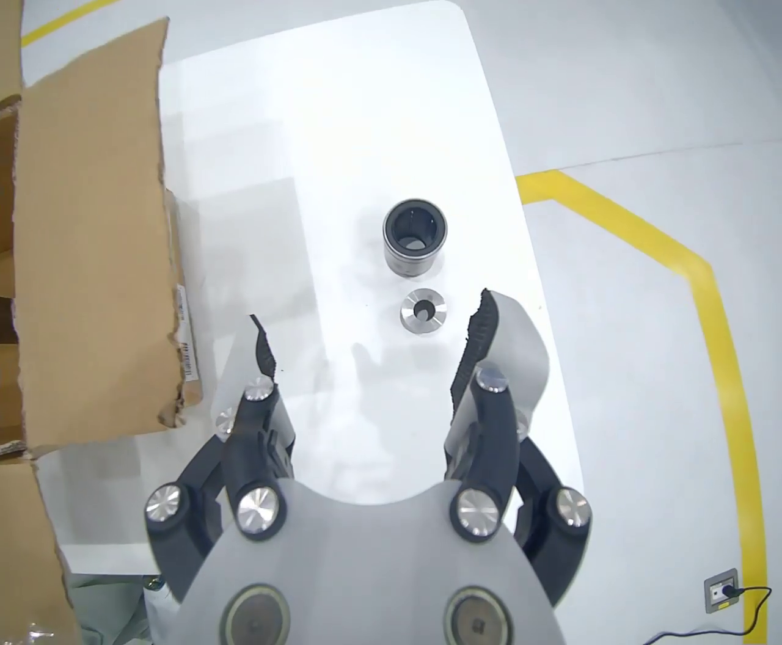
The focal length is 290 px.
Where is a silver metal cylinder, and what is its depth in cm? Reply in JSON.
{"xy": [413, 227], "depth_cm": 27.8}
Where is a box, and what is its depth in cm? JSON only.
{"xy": [99, 359], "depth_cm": 13.5}
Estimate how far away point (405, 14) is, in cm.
32.7
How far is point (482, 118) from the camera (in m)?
0.309
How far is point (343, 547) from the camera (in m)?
0.053
